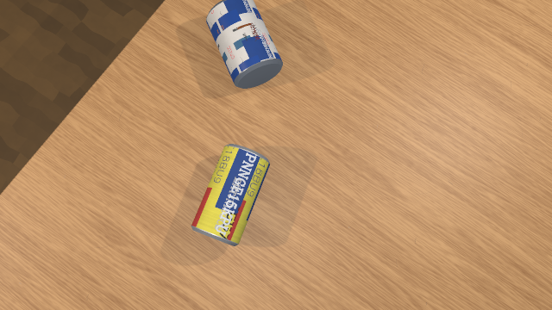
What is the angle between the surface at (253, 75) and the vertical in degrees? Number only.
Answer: 1
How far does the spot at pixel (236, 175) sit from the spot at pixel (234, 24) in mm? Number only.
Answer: 204
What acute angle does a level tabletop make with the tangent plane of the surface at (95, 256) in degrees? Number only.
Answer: 0
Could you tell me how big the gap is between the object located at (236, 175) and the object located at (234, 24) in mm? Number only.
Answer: 85
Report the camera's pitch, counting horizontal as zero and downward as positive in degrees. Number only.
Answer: 78
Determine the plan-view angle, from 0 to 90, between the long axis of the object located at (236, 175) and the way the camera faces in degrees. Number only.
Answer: 17
